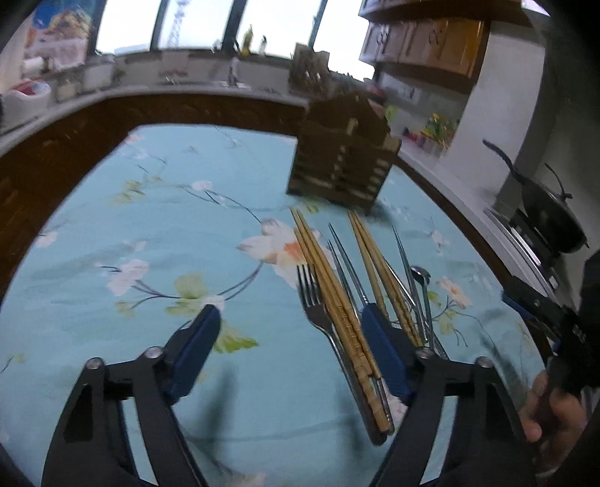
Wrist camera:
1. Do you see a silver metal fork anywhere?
Yep.
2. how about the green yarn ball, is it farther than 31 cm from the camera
I don't see any green yarn ball in this image.
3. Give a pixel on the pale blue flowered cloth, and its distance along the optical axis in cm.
157,232, 22.5 cm
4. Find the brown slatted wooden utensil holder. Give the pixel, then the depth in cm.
341,157, 30.9 cm
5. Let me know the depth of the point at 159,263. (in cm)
Roughly 19.7 cm from the viewpoint.
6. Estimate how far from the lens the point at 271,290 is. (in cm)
Somewhere near 21.0 cm.
